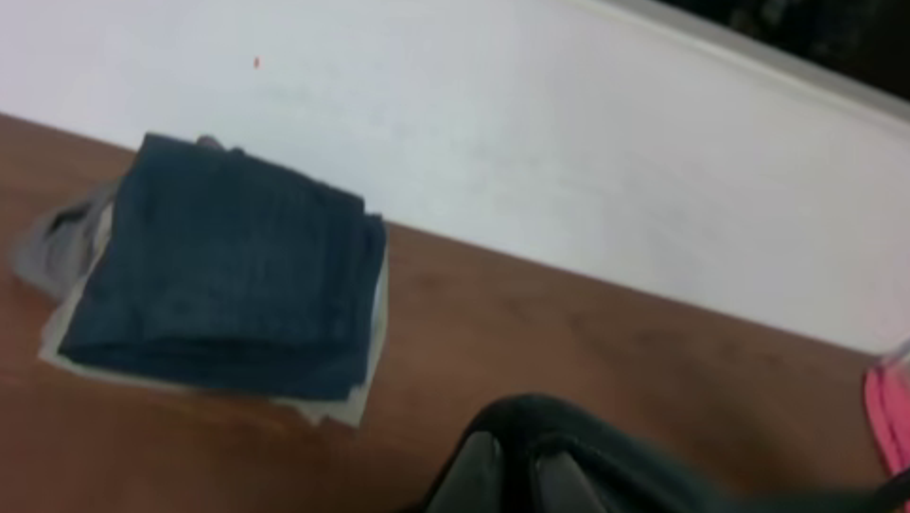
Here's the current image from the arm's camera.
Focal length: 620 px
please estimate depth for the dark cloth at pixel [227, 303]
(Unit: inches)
21.5 in.
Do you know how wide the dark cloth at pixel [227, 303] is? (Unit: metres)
It measures about 0.234 m.
